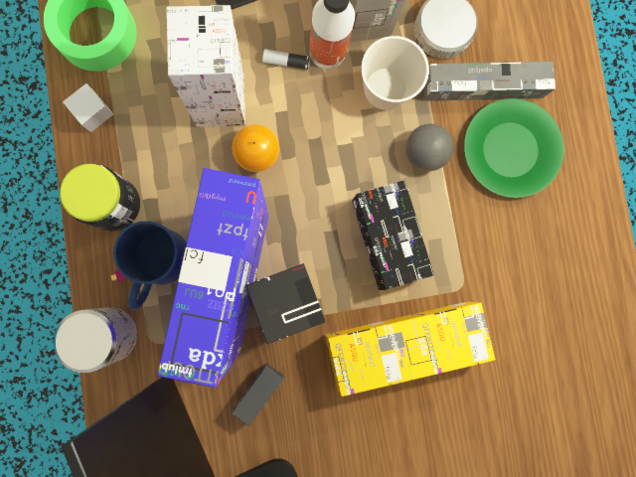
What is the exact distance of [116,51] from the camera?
0.826 meters

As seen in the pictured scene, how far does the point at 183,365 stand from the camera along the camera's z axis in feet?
1.819

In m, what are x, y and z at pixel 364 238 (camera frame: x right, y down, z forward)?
(0.063, 0.001, 0.846)

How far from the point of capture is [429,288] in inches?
33.71

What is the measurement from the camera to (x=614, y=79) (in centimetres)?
156.1

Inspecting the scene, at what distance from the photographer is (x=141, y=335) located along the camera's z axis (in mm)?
832

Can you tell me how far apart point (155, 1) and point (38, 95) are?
761 mm

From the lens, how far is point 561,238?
87.2cm

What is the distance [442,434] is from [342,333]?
20.4 centimetres

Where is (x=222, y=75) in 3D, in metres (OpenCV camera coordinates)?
(-0.103, -0.175, 0.658)

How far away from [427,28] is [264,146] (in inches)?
11.14

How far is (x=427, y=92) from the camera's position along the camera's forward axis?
854 millimetres

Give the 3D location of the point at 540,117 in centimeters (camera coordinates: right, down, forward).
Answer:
(31.3, -17.0, 87.0)

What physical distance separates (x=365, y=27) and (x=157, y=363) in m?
0.536

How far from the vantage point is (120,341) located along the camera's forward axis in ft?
2.442

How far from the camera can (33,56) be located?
4.895 ft

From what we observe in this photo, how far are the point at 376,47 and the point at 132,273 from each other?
16.97 inches

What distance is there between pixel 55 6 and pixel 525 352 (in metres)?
0.792
